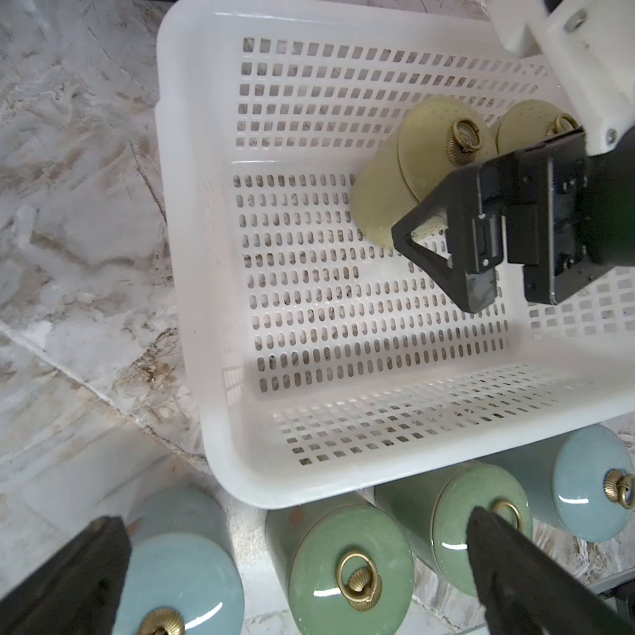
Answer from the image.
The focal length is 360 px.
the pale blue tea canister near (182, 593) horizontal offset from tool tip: 2.3 inches to the left
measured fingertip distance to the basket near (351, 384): 8.4 inches
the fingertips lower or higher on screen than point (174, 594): higher
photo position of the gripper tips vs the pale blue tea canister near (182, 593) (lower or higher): higher
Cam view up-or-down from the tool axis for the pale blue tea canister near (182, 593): down
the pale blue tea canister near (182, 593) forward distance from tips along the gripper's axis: 1.6 inches
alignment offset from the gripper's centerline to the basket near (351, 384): 1.8 inches to the right / 3.5 inches down
